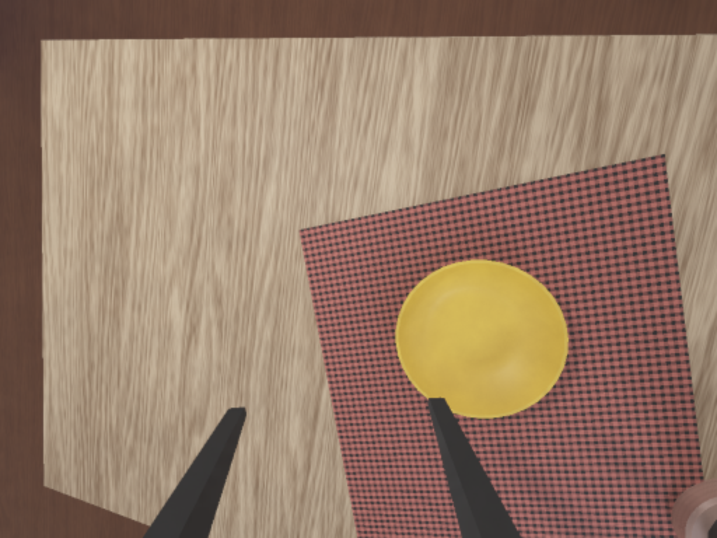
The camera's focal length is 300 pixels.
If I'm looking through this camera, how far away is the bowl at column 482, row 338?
32.9 centimeters.

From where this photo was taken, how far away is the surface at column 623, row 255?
29.7 centimeters.

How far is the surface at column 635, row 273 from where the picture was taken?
29.6 centimeters.

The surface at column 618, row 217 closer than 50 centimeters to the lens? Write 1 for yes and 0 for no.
1

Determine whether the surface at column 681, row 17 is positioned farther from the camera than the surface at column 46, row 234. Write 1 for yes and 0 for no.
1

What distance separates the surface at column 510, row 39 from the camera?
30.1 centimeters.

